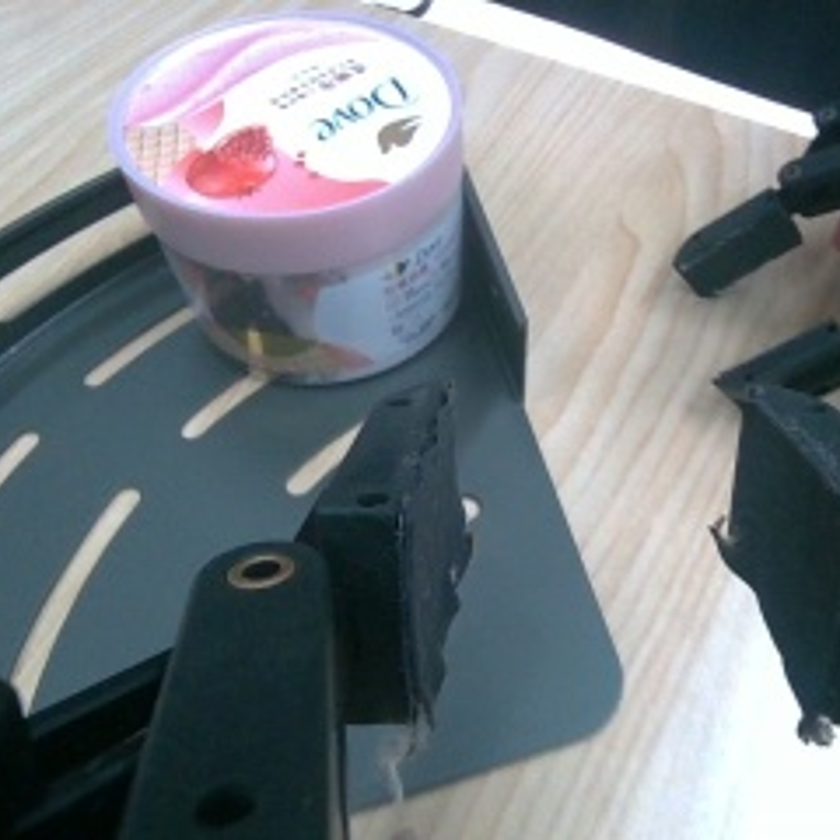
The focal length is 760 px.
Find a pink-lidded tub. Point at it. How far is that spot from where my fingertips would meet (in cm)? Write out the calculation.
Where the fingertips would meet: pixel (593, 470), depth ≈ 11.4 cm
Pink-lidded tub: pixel (285, 127), depth ≈ 20.5 cm
Ahead = object depth - fingertip depth = 20.5 - 11.4 = 9.1 cm
Right of the fingertips ≈ -7.6 cm
Down from the fingertips ≈ -8.7 cm
Distance = √(ahead² + right² + down²) = √(9.1² + (-7.6)² + (-8.7)²) = 14.7 cm
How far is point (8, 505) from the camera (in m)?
0.216
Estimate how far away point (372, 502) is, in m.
0.079
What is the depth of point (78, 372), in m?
0.243
